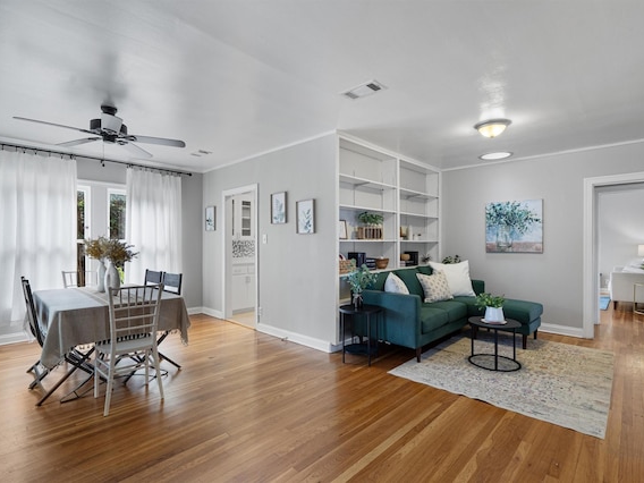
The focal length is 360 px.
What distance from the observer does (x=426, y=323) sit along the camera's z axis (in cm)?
379

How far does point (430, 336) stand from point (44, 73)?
165 inches

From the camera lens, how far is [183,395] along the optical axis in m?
3.07

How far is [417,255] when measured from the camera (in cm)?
570

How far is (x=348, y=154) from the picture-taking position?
4.73 meters

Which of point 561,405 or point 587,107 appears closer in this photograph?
point 561,405

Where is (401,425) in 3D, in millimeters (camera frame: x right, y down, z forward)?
(571, 1311, 2513)

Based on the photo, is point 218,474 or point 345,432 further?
point 345,432

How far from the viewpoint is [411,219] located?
233 inches

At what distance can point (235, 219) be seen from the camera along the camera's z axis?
20.6 ft

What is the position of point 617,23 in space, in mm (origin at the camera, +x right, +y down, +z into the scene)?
(1732, -1279, 2034)

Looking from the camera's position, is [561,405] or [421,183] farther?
[421,183]

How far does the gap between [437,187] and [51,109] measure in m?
5.28

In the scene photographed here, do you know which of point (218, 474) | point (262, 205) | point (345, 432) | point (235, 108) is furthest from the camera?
point (262, 205)

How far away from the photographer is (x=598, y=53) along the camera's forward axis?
2.36 metres

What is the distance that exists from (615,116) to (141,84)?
4.45 metres

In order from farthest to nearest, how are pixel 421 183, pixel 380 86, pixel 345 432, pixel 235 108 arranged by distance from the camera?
pixel 421 183 → pixel 235 108 → pixel 380 86 → pixel 345 432

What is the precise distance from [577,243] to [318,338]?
3737 mm

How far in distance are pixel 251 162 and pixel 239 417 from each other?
149 inches

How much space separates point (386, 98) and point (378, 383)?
259cm

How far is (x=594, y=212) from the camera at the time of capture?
187 inches

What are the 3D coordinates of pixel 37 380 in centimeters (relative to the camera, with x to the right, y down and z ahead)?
(-241, 118, 309)

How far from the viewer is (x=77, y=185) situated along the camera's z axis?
5.22 metres
